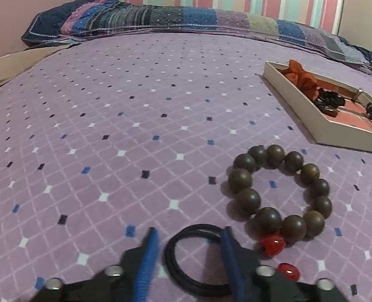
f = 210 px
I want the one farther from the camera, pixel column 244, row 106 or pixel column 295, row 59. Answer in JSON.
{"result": "pixel column 295, row 59"}
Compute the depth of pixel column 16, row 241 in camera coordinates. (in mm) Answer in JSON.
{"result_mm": 104}
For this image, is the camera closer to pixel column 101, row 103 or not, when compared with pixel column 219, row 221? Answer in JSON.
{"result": false}
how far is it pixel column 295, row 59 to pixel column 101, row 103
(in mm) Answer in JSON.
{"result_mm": 700}
